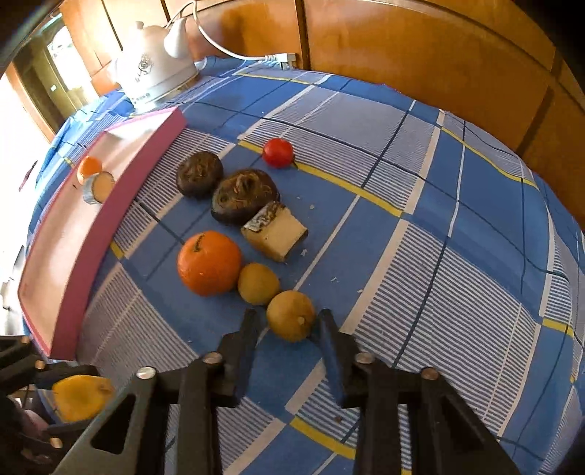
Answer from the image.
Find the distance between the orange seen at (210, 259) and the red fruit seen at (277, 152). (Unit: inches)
approx. 4.1 in
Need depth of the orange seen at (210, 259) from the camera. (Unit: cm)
approx. 11.6 cm
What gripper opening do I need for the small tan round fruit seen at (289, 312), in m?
approx. 0.025 m
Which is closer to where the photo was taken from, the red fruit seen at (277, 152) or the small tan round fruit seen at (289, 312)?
the small tan round fruit
